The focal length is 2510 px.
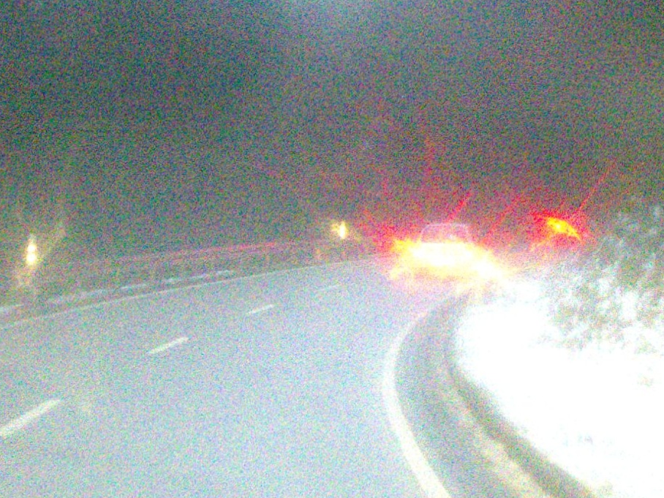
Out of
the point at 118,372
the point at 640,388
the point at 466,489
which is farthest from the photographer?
the point at 118,372

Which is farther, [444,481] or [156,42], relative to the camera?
[156,42]

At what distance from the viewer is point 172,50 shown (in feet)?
228

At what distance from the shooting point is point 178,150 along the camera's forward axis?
226ft

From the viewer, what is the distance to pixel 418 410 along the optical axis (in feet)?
68.7

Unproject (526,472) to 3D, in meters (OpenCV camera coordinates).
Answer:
(1.24, 1.42, 16.07)

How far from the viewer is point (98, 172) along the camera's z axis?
230 feet

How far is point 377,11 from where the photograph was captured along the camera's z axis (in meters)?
75.6

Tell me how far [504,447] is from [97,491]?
4.30 m

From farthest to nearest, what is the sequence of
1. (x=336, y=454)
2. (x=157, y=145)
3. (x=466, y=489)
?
(x=157, y=145)
(x=336, y=454)
(x=466, y=489)

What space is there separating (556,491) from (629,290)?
1498cm

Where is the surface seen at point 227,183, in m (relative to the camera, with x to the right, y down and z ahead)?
(-3.17, -1.99, 76.15)

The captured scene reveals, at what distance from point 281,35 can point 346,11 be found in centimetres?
343

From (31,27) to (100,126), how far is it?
16.4m

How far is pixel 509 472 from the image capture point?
1612cm

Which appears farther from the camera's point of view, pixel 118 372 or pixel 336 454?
pixel 118 372

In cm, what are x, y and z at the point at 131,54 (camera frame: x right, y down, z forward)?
(-556, -535, 6932)

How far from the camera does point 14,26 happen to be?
54.8 metres

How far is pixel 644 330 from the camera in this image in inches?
1044

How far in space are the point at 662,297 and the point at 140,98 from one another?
43671 millimetres

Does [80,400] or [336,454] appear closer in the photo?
[336,454]

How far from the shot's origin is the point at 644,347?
82.9 feet

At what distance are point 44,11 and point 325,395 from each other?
35.0 meters
